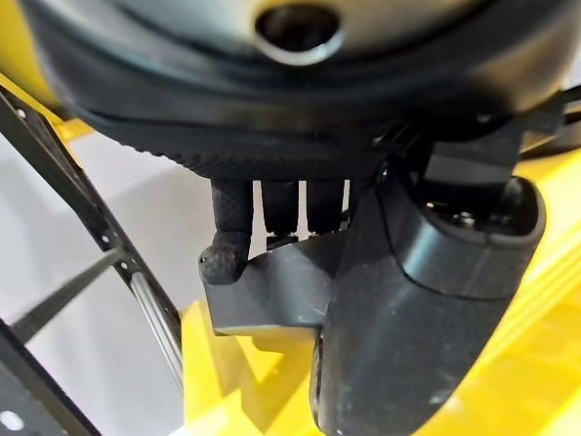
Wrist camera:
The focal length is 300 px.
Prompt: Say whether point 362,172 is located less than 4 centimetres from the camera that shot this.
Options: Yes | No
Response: No

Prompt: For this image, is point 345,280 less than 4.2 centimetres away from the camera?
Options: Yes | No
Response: No

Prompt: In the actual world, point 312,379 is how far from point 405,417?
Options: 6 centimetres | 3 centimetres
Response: 3 centimetres

